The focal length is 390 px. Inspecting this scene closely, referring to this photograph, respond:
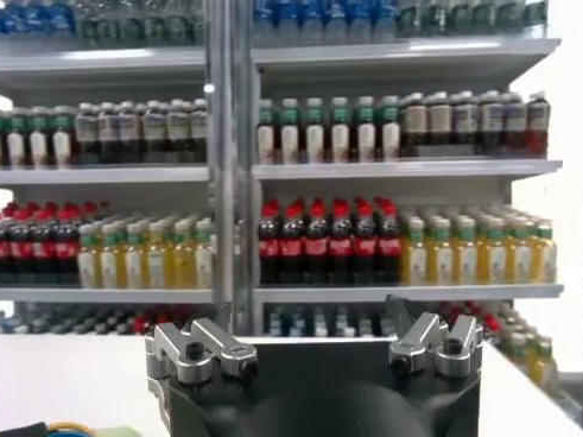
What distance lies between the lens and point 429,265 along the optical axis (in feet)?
3.644

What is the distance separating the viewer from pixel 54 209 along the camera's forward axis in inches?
53.28

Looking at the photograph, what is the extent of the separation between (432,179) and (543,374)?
695mm

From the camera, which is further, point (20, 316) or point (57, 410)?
point (20, 316)

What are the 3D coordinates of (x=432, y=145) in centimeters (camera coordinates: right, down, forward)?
(40.8, -21.0, 112.6)

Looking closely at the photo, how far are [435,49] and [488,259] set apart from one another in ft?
2.004

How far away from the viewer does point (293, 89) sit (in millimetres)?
1402

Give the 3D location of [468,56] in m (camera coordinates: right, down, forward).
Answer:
(0.513, -0.470, 1.128)

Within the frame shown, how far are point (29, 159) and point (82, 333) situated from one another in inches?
22.27

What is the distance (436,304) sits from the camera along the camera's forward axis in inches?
50.45

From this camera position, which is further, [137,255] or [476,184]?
[476,184]

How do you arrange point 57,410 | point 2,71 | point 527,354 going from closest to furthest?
point 57,410 < point 527,354 < point 2,71

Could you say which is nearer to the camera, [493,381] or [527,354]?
[493,381]

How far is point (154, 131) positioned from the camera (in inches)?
46.62

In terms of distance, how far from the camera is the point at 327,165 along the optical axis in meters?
1.110

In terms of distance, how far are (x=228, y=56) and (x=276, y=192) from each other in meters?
0.547

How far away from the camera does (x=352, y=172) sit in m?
1.108

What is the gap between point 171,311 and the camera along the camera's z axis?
1288mm

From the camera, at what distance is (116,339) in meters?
0.617

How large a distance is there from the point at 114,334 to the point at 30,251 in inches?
13.93

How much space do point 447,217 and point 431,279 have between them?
0.196 meters

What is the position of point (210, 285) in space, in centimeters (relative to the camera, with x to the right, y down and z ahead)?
(-23.5, 19.6, 115.2)

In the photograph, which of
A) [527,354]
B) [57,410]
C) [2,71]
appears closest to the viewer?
[57,410]
